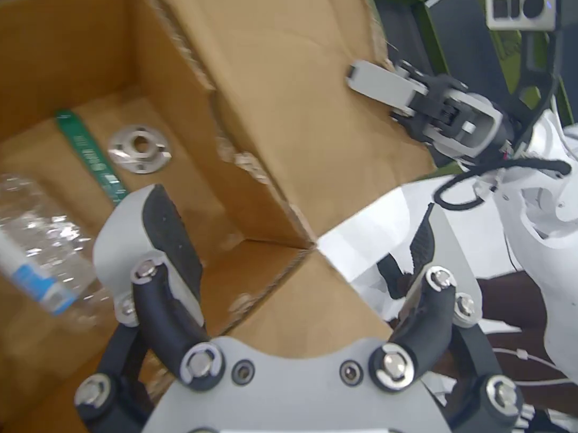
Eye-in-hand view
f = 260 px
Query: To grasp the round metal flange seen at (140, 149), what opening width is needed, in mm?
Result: Around 56 millimeters.
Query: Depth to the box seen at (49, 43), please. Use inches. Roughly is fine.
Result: Around 7 inches.
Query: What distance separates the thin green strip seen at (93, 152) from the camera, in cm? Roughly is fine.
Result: Around 26 centimeters.
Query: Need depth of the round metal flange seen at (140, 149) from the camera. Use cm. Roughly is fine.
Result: Around 28 centimeters.
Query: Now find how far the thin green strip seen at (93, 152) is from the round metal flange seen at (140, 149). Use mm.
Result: Around 44 millimeters.
